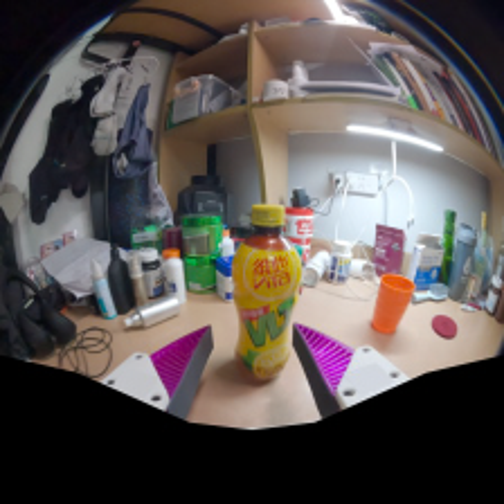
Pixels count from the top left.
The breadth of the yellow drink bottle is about 0.058 m.
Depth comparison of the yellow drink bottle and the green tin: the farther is the green tin.
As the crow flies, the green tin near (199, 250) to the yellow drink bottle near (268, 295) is 0.282 m.
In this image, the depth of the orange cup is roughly 0.258 m.
